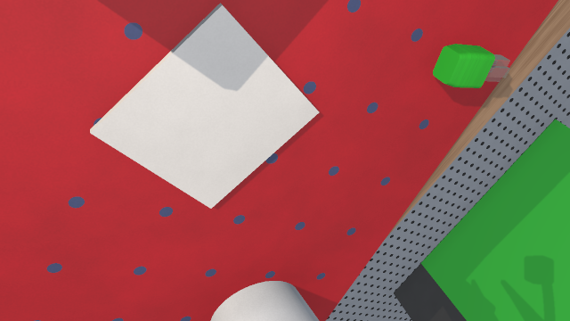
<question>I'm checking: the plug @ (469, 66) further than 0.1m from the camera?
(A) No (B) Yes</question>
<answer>B</answer>
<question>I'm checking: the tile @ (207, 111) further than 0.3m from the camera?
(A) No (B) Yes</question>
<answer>A</answer>
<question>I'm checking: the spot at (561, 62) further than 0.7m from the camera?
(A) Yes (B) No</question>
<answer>A</answer>
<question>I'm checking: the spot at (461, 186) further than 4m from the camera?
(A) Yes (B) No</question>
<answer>B</answer>
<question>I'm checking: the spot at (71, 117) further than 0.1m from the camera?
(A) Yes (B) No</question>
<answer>A</answer>
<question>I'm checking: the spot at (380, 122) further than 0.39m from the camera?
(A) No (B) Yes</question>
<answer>A</answer>
